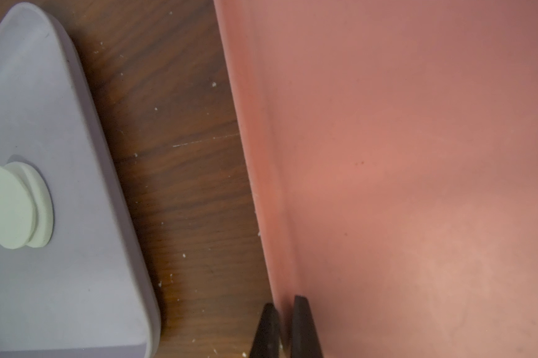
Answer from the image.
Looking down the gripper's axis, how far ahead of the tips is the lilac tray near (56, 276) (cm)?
4.9 centimetres
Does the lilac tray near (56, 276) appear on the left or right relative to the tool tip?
Left
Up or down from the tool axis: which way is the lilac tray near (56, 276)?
Down
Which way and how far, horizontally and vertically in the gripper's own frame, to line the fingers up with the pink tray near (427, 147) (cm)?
Right: 5.6 centimetres, up: 6.3 centimetres
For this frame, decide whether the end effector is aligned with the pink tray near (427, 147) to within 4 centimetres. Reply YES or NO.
NO
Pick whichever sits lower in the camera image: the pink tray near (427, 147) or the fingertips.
The fingertips
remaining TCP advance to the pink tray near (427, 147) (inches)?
0.4 inches
